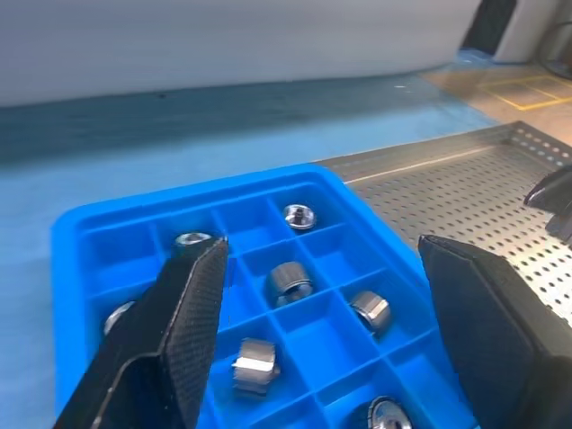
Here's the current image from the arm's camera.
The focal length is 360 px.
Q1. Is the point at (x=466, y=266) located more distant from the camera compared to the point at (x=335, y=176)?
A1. No

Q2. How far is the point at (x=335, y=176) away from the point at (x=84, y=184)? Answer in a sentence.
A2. As the crow flies, the point at (x=335, y=176) to the point at (x=84, y=184) is 0.260 m.

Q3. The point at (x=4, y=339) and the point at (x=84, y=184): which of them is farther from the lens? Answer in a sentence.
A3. Between the point at (x=84, y=184) and the point at (x=4, y=339), the one that lies farther from the camera is the point at (x=84, y=184).

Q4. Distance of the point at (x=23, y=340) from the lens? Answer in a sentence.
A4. The distance between the camera and the point at (x=23, y=340) comes out to 0.234 m.

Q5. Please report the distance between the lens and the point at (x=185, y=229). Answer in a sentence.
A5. The depth of the point at (x=185, y=229) is 0.297 m.

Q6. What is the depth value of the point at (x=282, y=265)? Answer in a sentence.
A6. The distance between the camera and the point at (x=282, y=265) comes out to 0.272 m.

